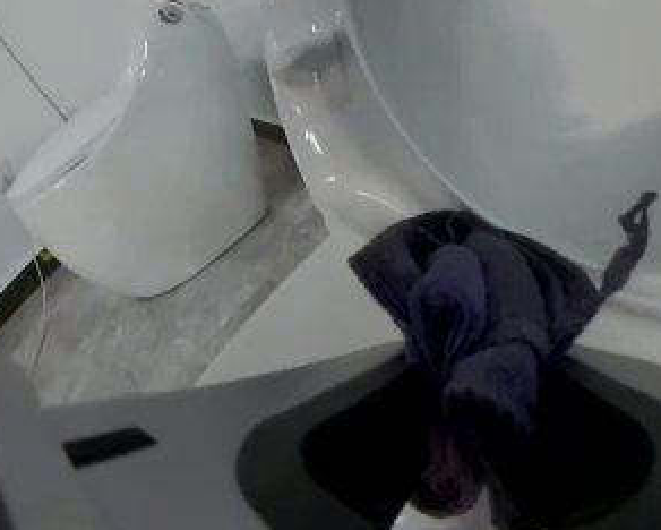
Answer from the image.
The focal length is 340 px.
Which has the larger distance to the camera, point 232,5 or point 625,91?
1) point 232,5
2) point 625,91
1
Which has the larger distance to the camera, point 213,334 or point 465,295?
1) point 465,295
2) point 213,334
2
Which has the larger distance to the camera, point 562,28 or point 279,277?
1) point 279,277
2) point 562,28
1
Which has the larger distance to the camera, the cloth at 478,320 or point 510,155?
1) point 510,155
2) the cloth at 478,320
1
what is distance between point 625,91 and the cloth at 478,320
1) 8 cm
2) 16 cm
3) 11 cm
3
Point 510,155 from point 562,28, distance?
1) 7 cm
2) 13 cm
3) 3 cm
1
